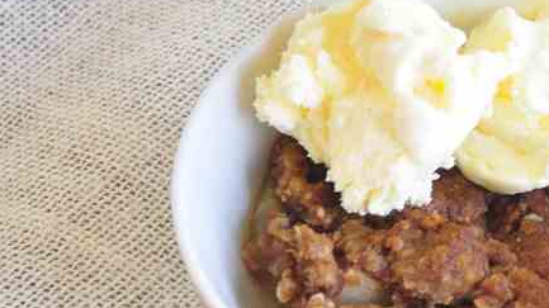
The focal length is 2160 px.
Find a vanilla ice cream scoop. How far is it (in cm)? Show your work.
Pixel: (379, 95)
Endpoints: (258, 110), (509, 72)
Span in the image = √((509 − 258)² + (110 − 72)²) = 254 px
Real span ≈ 6.0 cm
Distance = focal length × real span ÷ span in the image = 2160 × 6.0 ÷ 254 = 51.0 cm
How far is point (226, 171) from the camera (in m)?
0.530
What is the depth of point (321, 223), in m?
0.517
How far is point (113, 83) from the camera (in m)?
0.631
